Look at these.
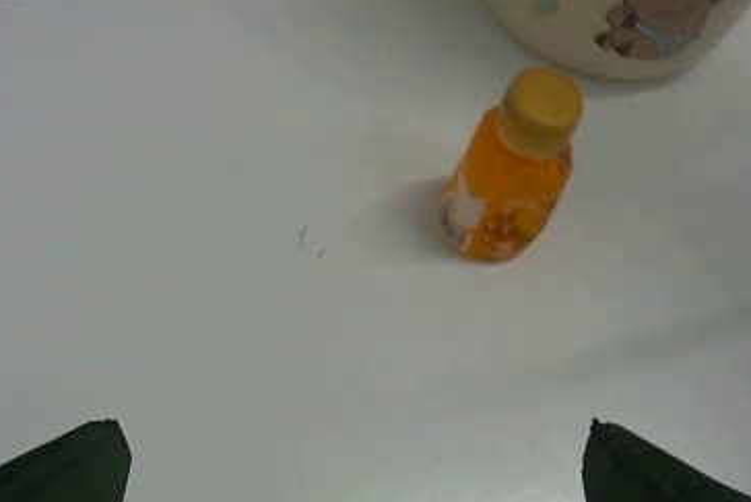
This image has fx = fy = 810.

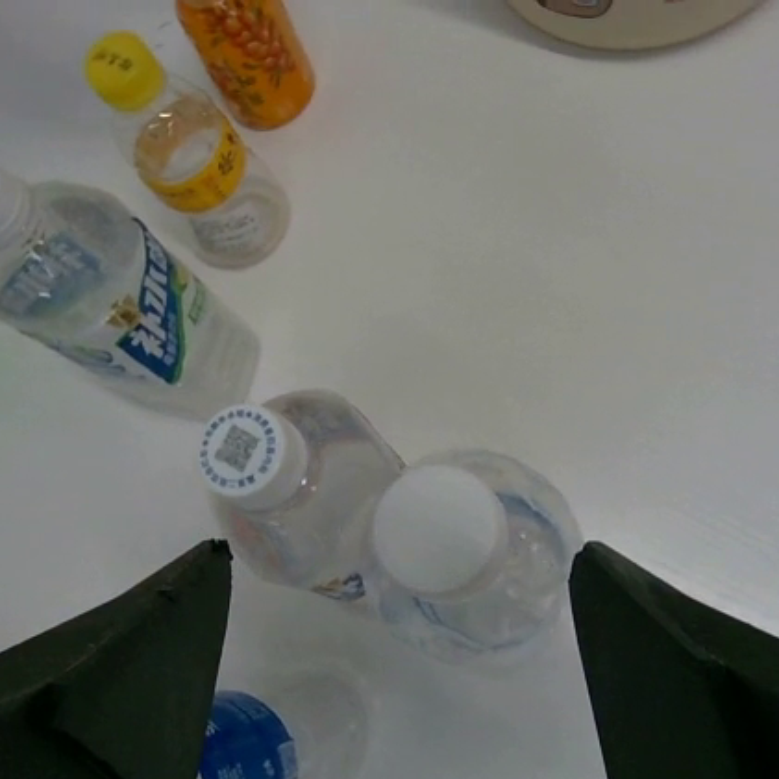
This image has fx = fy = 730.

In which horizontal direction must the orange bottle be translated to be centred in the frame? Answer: Right.
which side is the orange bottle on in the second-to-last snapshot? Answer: Right.
